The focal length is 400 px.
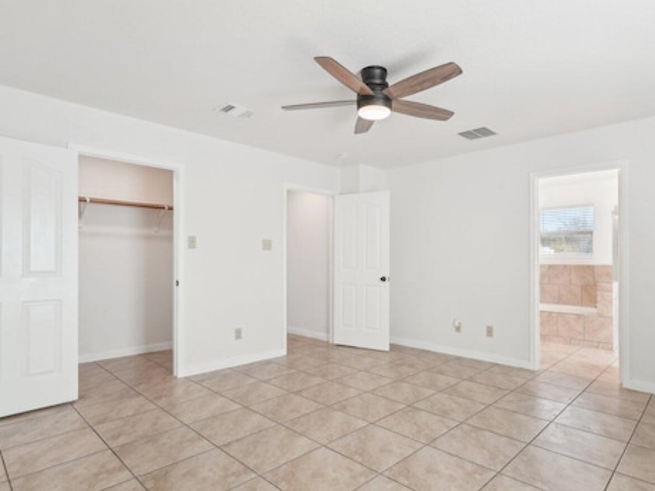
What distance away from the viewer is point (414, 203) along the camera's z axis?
5294 mm

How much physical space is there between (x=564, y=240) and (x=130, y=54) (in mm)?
5968

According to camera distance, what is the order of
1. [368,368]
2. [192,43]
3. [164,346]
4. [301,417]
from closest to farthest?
[192,43] < [301,417] < [368,368] < [164,346]

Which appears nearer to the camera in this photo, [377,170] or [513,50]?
[513,50]

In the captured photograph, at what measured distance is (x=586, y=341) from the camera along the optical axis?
518cm

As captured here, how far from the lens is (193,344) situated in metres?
4.20

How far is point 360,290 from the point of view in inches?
205

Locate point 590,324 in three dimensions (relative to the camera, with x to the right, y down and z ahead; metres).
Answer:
(3.62, 1.08, 5.16)

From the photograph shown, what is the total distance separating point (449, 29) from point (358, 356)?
365 cm

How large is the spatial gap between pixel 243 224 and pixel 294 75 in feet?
7.08

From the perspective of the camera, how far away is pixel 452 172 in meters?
4.86

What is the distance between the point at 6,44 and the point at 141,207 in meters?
2.70

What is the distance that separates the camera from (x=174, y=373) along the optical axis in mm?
4163

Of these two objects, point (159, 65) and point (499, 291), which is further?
point (499, 291)

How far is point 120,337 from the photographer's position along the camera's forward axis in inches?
197

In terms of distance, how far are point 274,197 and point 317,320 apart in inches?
80.0

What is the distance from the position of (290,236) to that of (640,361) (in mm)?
4746

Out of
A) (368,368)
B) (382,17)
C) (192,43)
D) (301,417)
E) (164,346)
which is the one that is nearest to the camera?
(382,17)

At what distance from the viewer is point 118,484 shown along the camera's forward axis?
218 cm

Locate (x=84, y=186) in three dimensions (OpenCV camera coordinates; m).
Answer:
(-2.71, -0.66, 4.73)

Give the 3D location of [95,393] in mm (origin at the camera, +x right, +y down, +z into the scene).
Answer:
(-2007, 1304, 3646)

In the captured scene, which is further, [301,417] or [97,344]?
[97,344]

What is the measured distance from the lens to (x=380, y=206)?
511 cm
